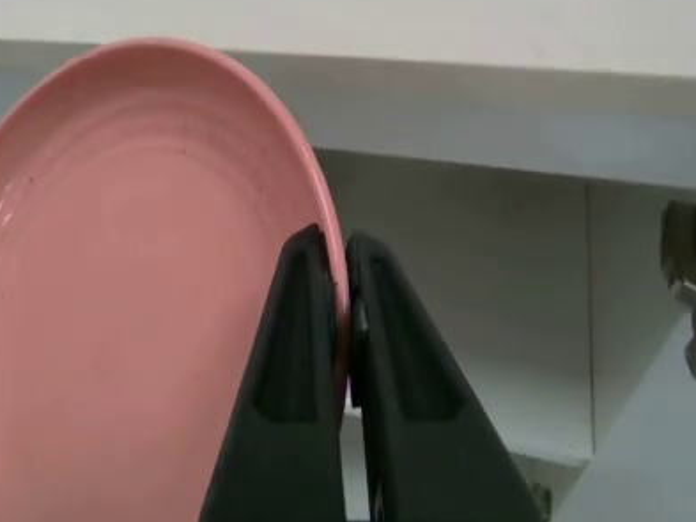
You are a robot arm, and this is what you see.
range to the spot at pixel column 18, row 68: 27.0 cm.
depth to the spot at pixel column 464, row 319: 58.2 cm.
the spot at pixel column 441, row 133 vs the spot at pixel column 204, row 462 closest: The spot at pixel column 204, row 462.
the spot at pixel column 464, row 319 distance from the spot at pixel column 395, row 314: 49.8 cm.
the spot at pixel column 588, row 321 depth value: 57.5 cm.
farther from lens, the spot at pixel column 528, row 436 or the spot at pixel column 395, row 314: The spot at pixel column 528, row 436.
